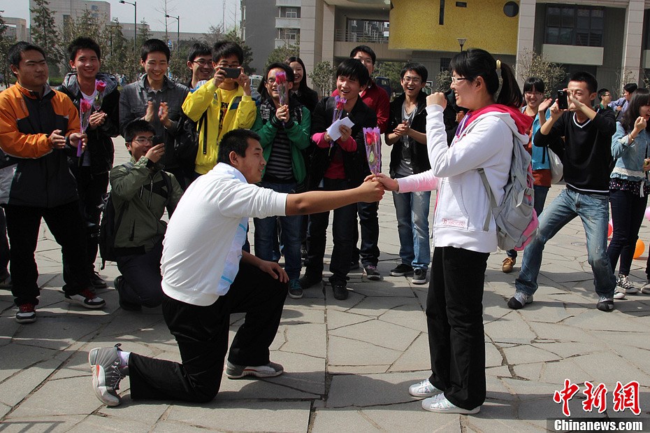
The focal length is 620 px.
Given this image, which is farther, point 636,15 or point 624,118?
point 636,15

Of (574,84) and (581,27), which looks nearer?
(574,84)

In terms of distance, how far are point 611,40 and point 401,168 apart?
3910cm

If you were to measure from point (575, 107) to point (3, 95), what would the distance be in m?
4.44

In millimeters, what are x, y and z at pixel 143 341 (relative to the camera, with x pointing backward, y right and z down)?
(-4285, -1263, 867)

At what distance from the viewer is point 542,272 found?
645 centimetres

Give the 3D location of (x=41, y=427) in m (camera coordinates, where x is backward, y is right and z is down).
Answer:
(-3.07, -1.42, 1.05)

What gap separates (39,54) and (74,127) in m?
0.60

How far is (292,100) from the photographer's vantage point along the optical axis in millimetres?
5391

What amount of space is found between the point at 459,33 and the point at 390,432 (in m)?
39.3

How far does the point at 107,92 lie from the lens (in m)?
5.41

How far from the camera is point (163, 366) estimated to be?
3.35m

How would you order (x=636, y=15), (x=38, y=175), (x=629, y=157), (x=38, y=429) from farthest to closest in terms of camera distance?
(x=636, y=15) → (x=629, y=157) → (x=38, y=175) → (x=38, y=429)

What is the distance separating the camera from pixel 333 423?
3180 mm

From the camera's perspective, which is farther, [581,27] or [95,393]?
[581,27]

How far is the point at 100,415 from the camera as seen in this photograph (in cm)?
322

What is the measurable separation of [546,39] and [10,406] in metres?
41.4

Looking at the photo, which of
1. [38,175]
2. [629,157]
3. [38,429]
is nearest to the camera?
[38,429]

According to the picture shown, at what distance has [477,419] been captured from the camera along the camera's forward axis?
10.7ft

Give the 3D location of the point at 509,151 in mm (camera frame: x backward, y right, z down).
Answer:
(-3199, 961, -338)

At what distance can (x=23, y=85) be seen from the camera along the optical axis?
15.3ft

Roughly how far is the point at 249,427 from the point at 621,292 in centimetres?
399

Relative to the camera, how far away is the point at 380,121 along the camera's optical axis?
5961 millimetres
